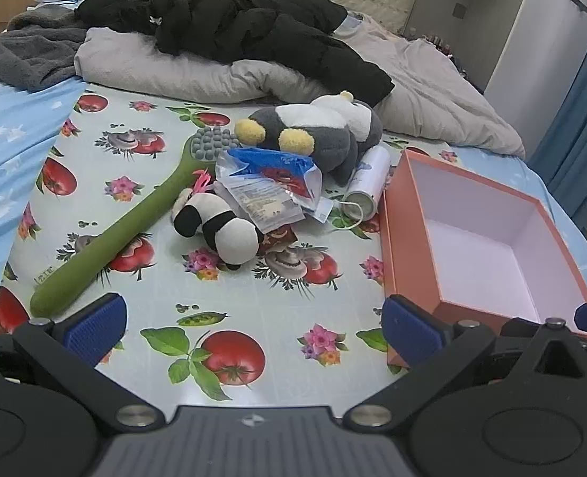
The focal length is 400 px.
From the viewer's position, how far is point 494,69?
1881 millimetres

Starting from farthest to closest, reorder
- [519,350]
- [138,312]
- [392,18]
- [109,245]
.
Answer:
[392,18] > [109,245] > [138,312] > [519,350]

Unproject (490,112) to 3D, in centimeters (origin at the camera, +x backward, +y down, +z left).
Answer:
(-122.1, -42.5, -70.5)

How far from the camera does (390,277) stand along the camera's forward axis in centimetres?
54.1

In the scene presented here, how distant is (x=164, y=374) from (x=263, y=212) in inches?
9.36

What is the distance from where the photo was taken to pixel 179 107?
76.5 centimetres

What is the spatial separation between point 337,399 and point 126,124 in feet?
1.933

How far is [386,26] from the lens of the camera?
6.545 feet

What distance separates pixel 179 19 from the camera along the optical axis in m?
0.760

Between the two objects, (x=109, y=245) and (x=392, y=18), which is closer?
(x=109, y=245)

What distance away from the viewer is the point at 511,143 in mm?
1129

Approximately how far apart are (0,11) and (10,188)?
155.3 centimetres

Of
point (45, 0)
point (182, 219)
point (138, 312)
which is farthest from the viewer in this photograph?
point (45, 0)

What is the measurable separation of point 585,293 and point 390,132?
637 mm

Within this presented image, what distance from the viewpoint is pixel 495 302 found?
23.22 inches

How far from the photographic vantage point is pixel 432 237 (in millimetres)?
678

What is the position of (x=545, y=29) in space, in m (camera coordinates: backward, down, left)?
(-1.701, -1.143, -1.497)

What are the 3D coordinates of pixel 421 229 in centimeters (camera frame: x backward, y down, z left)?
(-48.1, -1.0, -16.2)

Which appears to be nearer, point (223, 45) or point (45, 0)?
point (223, 45)

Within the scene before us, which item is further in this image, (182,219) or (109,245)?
(182,219)

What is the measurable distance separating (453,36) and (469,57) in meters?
0.198

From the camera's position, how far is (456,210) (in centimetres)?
69.5

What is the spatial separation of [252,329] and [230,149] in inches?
10.76
